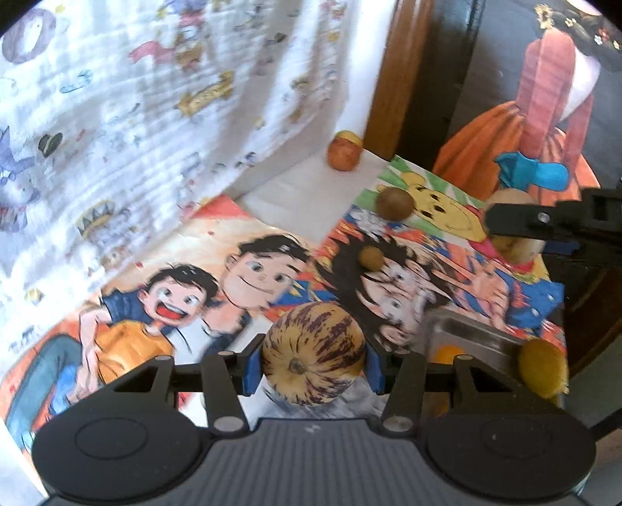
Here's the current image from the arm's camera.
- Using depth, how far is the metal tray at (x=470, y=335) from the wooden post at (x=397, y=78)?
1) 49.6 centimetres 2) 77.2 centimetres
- 1) 49.6 centimetres
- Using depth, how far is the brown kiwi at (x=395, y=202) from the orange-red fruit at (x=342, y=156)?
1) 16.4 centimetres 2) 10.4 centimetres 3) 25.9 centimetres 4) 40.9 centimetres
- 1) 16.4 centimetres
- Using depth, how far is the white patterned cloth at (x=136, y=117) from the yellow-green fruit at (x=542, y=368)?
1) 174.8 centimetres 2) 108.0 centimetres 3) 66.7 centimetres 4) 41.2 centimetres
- 4) 41.2 centimetres
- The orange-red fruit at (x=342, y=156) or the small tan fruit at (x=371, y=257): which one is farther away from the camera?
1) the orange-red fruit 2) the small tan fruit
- 1) the orange-red fruit
